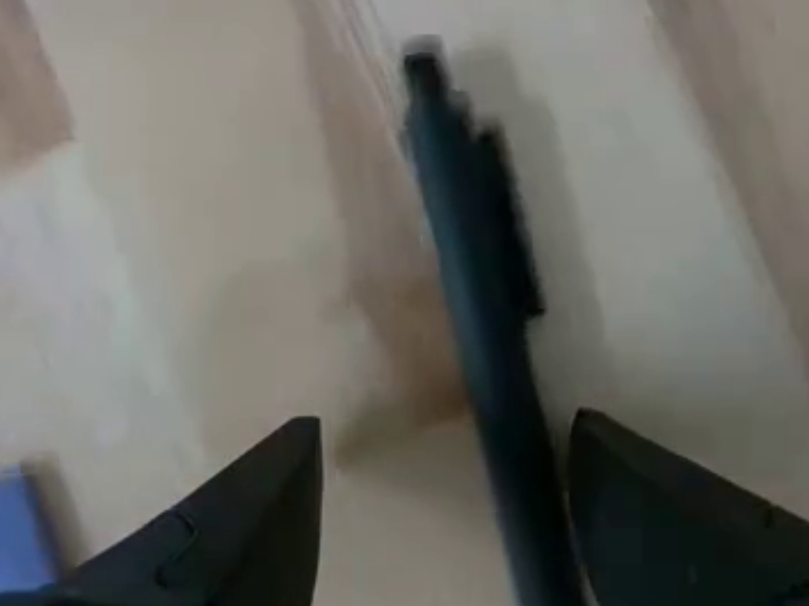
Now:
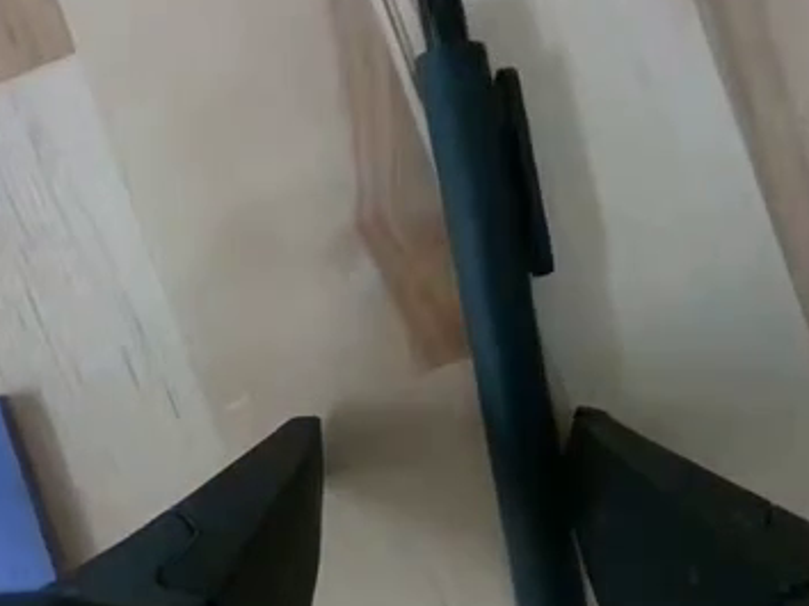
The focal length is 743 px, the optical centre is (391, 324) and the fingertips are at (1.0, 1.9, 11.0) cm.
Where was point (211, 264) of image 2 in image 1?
[211, 330]
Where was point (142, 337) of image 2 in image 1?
[149, 403]
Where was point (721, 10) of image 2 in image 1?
[698, 56]
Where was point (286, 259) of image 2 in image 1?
[283, 322]
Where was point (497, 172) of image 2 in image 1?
[481, 226]
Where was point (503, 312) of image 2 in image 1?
[497, 349]
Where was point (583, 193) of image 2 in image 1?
[571, 235]
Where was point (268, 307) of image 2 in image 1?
[267, 368]
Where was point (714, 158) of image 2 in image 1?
[697, 197]
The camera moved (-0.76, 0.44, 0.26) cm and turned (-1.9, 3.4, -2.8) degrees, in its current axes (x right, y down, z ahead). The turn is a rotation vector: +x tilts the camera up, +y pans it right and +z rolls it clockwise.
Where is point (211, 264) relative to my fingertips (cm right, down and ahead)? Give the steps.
Match in image 1: (211, 330)
Lens distortion: small
With the camera's turn undone = (211, 330) rotated by (1.9, -3.4, 2.8) degrees = (164, 295)
Disparity in x = 164 - 211 = -47 px
Pixels from centre = 164 - 391 = -227 px
Depth = (focal length * move right - pixels from centre * move ahead) / disparity = (743 * (-0.76) - (-227) * 0.26) / (-47) = (-564.68 - (-59.02)) / (-47) = -505.66 / (-47) = 10.8 cm
Right of the camera = (x - centre x) * depth / focal length = (211 - 391) * 10.8 / 743 = -2.6 cm
Down from the camera = (y - centre y) * depth / focal length = (264 - 324) * 10.8 / 743 = -0.9 cm
From the fingertips = (right, down, depth) - fingertips = (-2.6, -0.9, 10.8) - (1.0, 1.9, 11.0) = (-3.6, -2.8, -0.2) cm
Would the fingertips close on that exact spot? no
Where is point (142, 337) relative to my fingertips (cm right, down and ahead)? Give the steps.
Match in image 1: (149, 403)
Lens distortion: small
With the camera's turn undone = (149, 403) rotated by (1.9, -3.4, 2.8) degrees = (97, 366)
Disparity in x = 97 - 142 = -45 px
Pixels from centre = 97 - 391 = -294 px
Depth = (focal length * move right - pixels from centre * move ahead) / disparity = (743 * (-0.76) - (-294) * 0.26) / (-45) = (-564.68 - (-76.44)) / (-45) = -488.24 / (-45) = 10.8 cm
Right of the camera = (x - centre x) * depth / focal length = (142 - 391) * 10.8 / 743 = -3.6 cm
Down from the camera = (y - centre y) * depth / focal length = (337 - 324) * 10.8 / 743 = 0.2 cm
From the fingertips = (right, down, depth) - fingertips = (-3.6, 0.2, 10.8) - (1.0, 1.9, 11.0) = (-4.6, -1.7, -0.2) cm
Would the fingertips close on that exact spot? maybe
